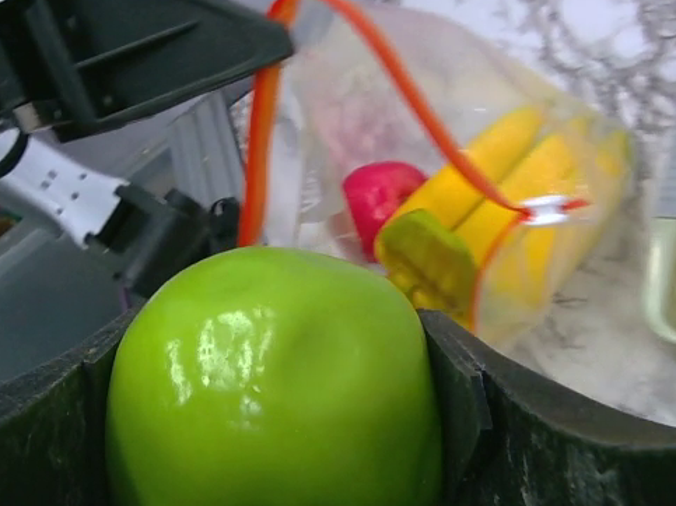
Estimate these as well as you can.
I'd like the distance from the camera to pixel column 128, row 329. (in centimetres)
11.1 centimetres
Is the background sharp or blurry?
The background looks somewhat blurry.
pixel column 657, row 25 vs pixel column 346, row 372, which is further away
pixel column 657, row 25
Out of pixel column 400, row 262 and the red fruit @ column 379, row 200, which is closer in?
pixel column 400, row 262
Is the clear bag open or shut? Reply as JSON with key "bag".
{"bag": "open"}
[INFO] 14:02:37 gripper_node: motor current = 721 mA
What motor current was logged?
The logged motor current was 721 mA.
What depth does the camera see pixel column 133, row 373 at, in centimetres?
10.0 centimetres
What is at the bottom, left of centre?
It is a shiny green round object that looks like an apple.
